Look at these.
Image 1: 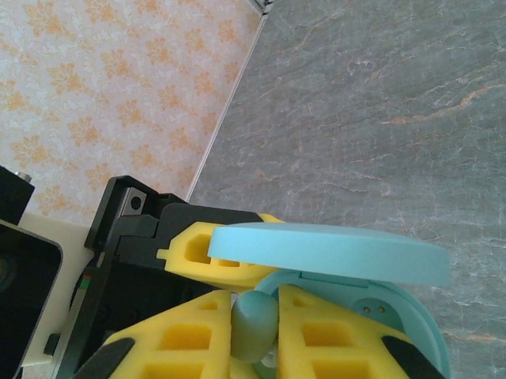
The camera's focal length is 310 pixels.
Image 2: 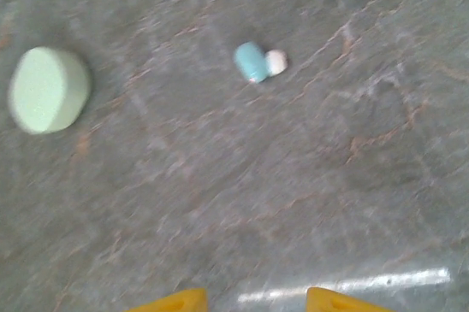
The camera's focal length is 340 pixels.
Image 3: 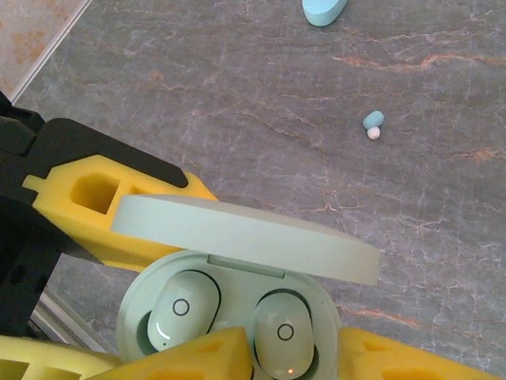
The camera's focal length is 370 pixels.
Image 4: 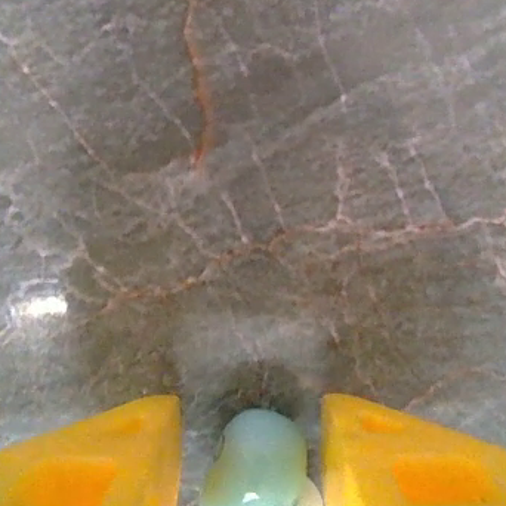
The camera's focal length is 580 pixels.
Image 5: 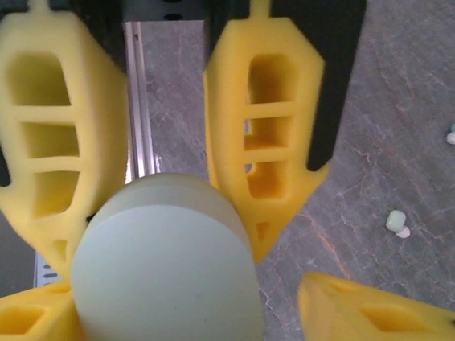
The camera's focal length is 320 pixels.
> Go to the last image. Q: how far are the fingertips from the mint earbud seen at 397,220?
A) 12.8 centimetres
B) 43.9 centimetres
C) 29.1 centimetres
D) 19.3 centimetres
C)
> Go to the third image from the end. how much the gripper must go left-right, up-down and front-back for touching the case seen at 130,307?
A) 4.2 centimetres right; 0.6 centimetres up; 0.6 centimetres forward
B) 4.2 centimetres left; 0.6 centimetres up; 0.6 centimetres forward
B)
